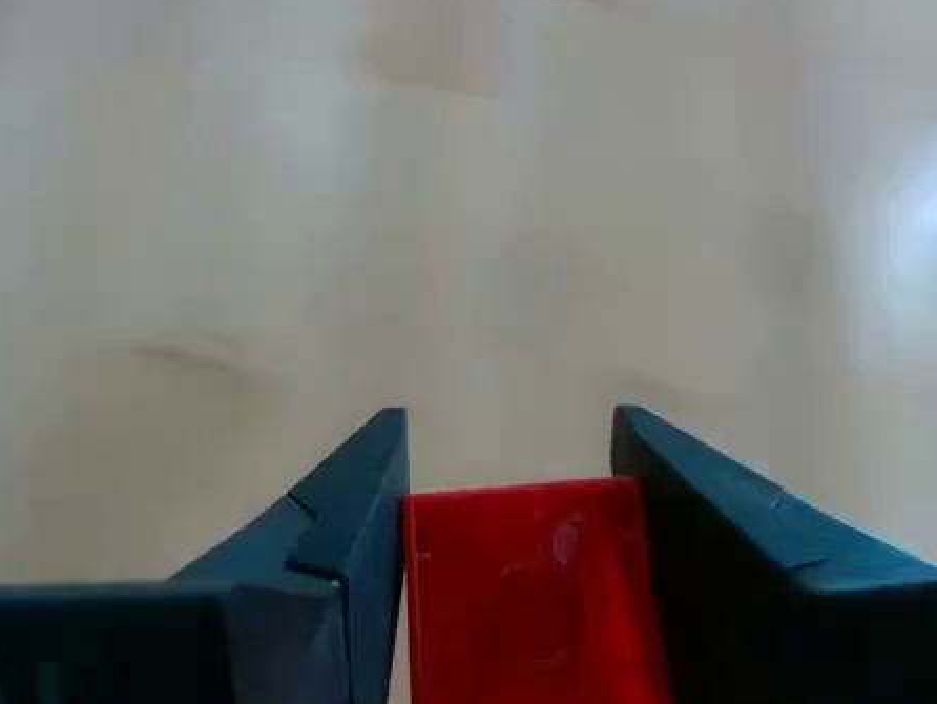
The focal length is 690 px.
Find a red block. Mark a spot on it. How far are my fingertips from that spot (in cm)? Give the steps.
Where the fingertips would meet: at (530, 447), depth ≈ 10.9 cm
Red block: at (534, 620), depth ≈ 7.8 cm
Ahead = object depth - fingertip depth = 7.8 - 10.9 = -3.1 cm
Right of the fingertips ≈ -0.2 cm
Down from the fingertips ≈ 1.5 cm
Total distance = √(ahead² + right² + down²) = √((-3.1)² + (-0.2)² + 1.5²) = 3.4 cm
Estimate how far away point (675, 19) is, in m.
0.229
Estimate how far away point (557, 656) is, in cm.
7.7
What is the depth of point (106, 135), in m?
0.173
